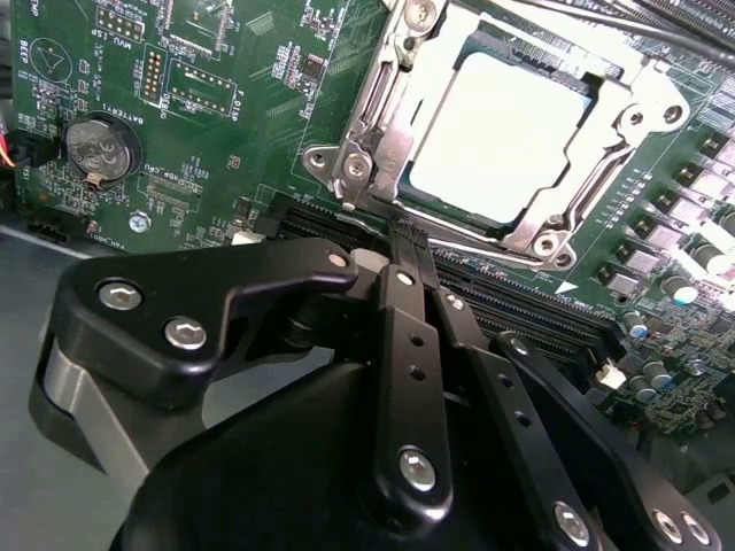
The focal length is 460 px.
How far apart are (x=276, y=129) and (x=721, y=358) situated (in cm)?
19.9

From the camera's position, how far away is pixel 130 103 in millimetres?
141

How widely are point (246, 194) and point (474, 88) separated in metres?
0.081

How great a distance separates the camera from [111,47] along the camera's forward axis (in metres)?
0.133

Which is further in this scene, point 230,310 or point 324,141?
point 324,141

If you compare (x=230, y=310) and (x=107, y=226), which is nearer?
(x=230, y=310)

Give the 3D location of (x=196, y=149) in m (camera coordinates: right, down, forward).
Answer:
(-0.055, -0.040, 0.148)

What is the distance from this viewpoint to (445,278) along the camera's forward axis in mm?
167

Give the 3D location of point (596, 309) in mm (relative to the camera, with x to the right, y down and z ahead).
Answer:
(90, 15, 176)

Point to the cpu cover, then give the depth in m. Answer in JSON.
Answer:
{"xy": [374, 109], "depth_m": 0.133}

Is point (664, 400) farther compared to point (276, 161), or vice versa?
point (664, 400)

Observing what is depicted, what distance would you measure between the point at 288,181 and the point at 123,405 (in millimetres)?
99

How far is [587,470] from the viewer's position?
3.67 inches

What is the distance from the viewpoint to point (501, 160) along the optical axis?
13.8 centimetres

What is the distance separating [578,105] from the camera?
129mm

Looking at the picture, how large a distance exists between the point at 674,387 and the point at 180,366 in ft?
0.690

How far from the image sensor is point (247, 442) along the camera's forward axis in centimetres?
6.5

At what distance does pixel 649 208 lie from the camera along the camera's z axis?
15.2cm
